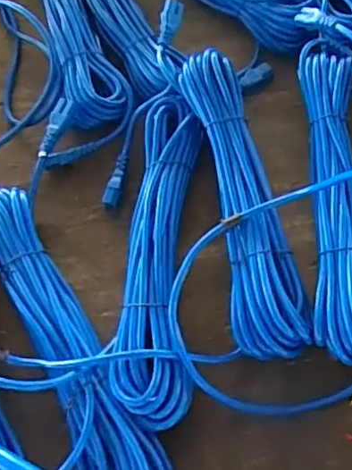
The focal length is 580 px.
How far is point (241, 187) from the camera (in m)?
0.581
